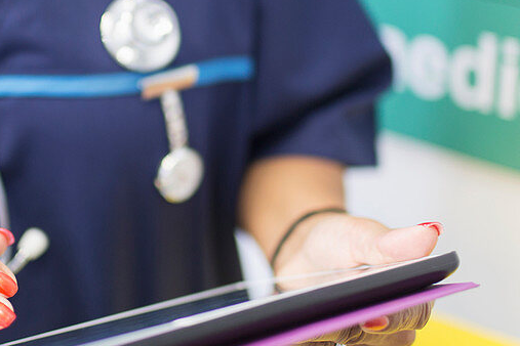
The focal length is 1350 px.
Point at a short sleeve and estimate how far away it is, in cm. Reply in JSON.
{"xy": [308, 38], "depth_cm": 80.2}
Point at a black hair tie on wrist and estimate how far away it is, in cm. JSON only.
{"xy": [296, 224], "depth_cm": 75.3}
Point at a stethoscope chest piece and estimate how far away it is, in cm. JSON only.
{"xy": [141, 32], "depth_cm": 72.0}
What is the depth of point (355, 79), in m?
0.815
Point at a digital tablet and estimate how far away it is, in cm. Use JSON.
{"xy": [127, 342], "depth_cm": 50.1}
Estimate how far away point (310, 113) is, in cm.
81.0
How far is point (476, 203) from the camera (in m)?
0.888
